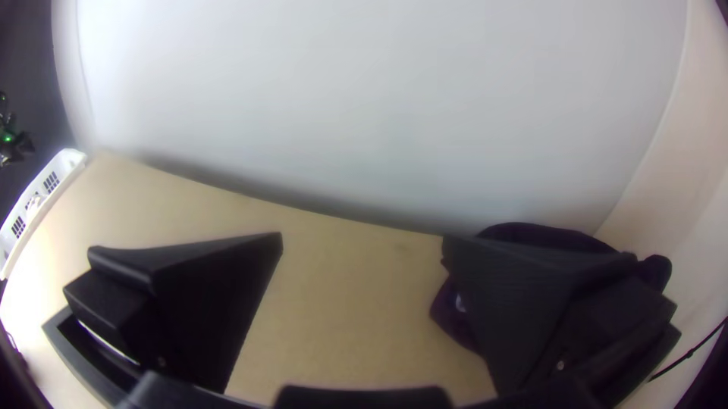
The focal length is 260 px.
Q: depth of the spot at [230, 73]
Measure in metres. Digits only.
A: 0.450
Q: How far is the spot at [469, 104] located from the spot at [515, 92], in metres? Digits only.
A: 0.090
Q: If I'm looking through this camera, how far away is the spot at [515, 92], in metres? Digits only.
A: 0.382
Q: How far does the camera sit from the spot at [374, 161], in metres? Digits only.
A: 0.517
Q: Range to the spot at [469, 104], in metres? Digits only.
A: 0.414
